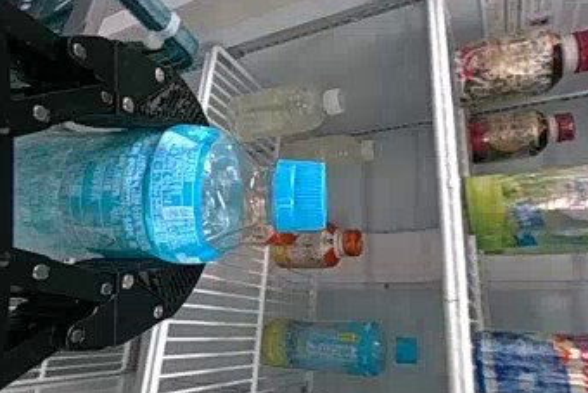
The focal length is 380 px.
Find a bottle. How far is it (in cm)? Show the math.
Position in the image: (284, 109)
Opposite edges: (231, 119), (342, 101)
Size in pixels = √((342 - 231)² + (119 - 101)²) = 112 px
Physical size ≈ 14.6 cm
Depth = focal length · physical size / size in pixels = 380 · 14.6 / 112 = 49.5 cm
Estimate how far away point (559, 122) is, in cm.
47.2
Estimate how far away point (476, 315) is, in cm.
40.5
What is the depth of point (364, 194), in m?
0.707
